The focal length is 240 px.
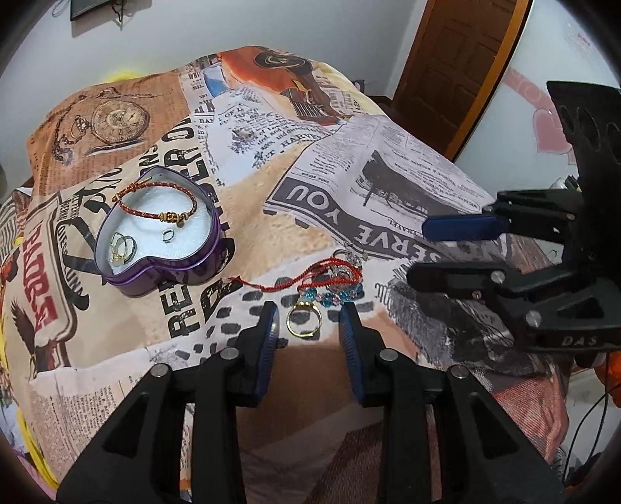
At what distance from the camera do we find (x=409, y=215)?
18.6 centimetres

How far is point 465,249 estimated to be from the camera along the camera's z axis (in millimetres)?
170

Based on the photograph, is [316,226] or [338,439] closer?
[338,439]

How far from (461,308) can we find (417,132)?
6.807 ft

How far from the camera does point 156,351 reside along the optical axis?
12.3cm

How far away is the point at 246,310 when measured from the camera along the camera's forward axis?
12.0 centimetres

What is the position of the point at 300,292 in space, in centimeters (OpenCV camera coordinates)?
(-0.6, 2.4, 12.9)

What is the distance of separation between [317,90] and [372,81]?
5.387 feet

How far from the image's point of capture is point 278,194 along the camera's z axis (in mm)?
172

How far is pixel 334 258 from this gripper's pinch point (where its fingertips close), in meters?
0.035

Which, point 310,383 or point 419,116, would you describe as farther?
point 419,116

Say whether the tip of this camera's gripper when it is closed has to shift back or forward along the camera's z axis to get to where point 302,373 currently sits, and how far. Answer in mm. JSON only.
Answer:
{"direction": "back", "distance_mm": 31}

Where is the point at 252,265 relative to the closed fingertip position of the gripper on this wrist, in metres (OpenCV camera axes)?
(-0.035, -0.025, 0.008)

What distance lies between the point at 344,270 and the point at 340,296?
0.017 m

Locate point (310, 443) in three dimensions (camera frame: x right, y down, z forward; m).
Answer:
(0.000, 0.082, 0.077)

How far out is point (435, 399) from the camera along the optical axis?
0.062 meters

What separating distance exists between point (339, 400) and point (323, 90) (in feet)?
1.897

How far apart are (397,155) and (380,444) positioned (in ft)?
0.973

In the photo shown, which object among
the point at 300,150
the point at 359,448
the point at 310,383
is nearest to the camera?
the point at 359,448

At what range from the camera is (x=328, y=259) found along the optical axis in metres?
0.143

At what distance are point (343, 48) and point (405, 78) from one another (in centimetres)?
67.5

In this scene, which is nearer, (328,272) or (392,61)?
(328,272)

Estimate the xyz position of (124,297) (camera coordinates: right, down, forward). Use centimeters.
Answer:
(-14.3, 3.7, 13.8)

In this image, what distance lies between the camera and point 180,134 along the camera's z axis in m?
0.227

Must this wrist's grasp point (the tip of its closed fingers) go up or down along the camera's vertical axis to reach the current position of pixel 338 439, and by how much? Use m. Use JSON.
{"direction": "down", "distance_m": 0.045}

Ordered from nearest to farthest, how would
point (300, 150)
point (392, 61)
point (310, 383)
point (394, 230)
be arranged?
point (310, 383) < point (394, 230) < point (300, 150) < point (392, 61)

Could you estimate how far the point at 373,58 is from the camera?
139.1 cm
